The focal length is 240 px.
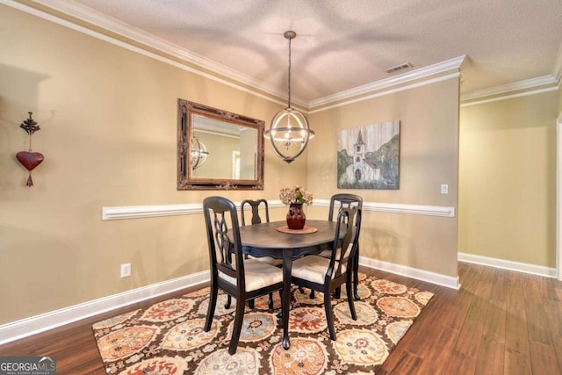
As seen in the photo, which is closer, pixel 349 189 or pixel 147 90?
pixel 147 90

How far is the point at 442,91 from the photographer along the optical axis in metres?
3.04

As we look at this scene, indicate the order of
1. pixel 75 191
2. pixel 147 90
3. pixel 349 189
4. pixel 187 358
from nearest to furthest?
pixel 187 358 → pixel 75 191 → pixel 147 90 → pixel 349 189

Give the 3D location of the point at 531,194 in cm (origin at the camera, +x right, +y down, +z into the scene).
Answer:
(350, 10, 342)

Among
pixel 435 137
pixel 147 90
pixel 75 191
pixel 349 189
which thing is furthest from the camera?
pixel 349 189

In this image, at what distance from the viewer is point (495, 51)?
268cm

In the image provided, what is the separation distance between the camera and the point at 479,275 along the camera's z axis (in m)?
3.34

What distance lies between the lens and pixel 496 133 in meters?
3.68

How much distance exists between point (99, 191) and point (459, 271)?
454 cm

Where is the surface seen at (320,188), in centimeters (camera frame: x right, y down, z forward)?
(70, 2, 438)

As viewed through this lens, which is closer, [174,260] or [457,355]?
[457,355]

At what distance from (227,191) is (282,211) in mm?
1094

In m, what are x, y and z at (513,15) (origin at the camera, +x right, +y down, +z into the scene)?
(2.01, -1.49, 2.11)

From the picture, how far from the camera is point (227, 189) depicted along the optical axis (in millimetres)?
3279

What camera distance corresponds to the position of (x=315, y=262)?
2.22 m

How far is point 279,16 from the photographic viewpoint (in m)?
2.20

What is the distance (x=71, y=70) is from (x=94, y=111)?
14.0 inches

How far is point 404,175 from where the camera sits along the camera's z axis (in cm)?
338

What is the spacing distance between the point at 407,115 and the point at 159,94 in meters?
3.12

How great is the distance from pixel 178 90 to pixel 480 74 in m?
3.87

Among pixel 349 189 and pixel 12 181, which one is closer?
pixel 12 181

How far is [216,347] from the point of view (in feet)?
5.88

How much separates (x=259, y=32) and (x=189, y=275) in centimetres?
277
